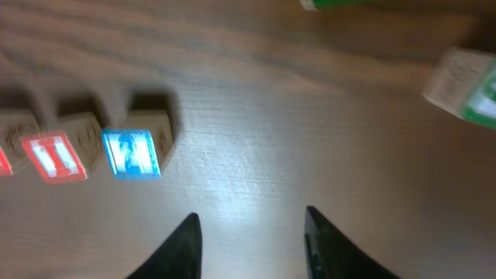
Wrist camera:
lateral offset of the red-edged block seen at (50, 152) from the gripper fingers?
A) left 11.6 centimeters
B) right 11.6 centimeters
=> A
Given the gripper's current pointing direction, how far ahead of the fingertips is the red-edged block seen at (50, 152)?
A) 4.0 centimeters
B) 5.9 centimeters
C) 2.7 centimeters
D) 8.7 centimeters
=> B
